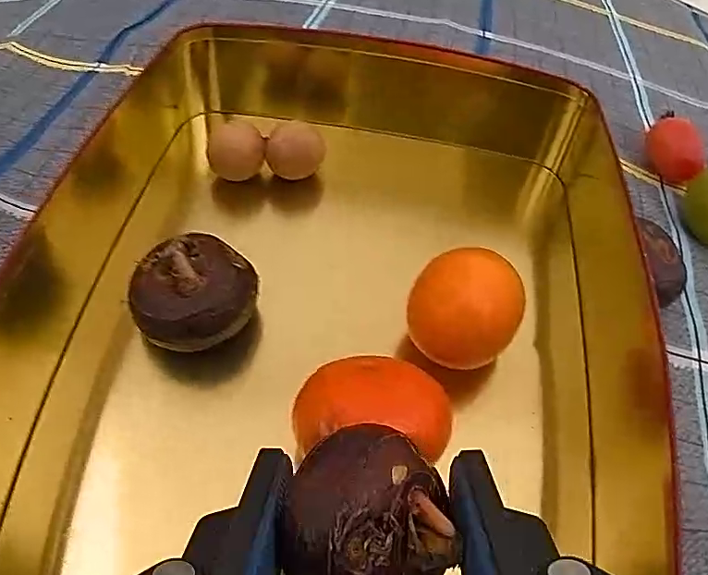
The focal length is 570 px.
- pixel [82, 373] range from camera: 0.17 m
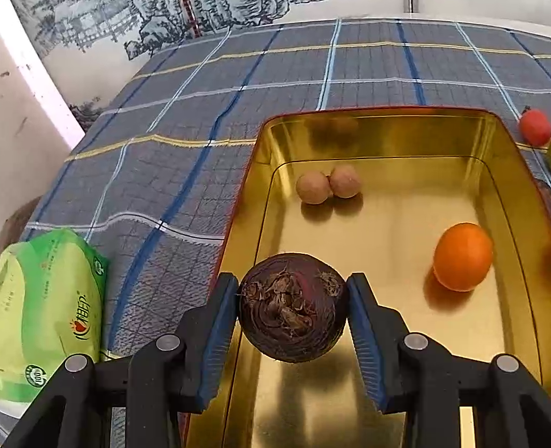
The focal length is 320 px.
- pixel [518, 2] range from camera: 0.43 m
